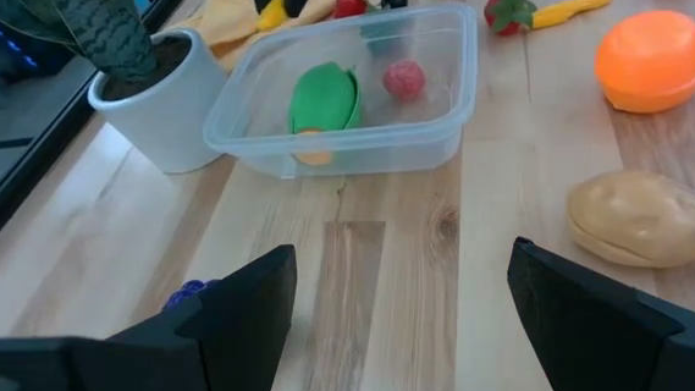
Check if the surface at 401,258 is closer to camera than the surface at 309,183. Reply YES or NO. YES
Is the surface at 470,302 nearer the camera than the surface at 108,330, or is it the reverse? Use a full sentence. The nearer to the camera, of the surface at 470,302 and the surface at 108,330, is the surface at 470,302.
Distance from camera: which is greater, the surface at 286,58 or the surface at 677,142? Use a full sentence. Given the surface at 286,58 and the surface at 677,142, the farther one from the lens is the surface at 286,58.
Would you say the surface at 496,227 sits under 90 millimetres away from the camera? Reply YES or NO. NO
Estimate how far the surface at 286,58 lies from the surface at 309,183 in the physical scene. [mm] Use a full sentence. The surface at 309,183 and the surface at 286,58 are 112 millimetres apart.
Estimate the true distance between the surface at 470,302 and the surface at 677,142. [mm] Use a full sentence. The distance from the surface at 470,302 to the surface at 677,142 is 147 millimetres.
